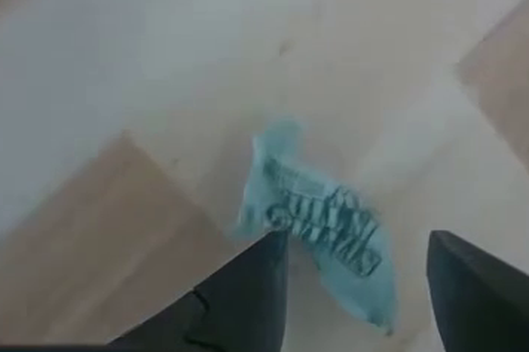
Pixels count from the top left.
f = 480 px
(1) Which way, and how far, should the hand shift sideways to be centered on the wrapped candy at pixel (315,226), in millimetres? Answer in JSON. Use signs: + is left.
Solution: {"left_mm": 10}
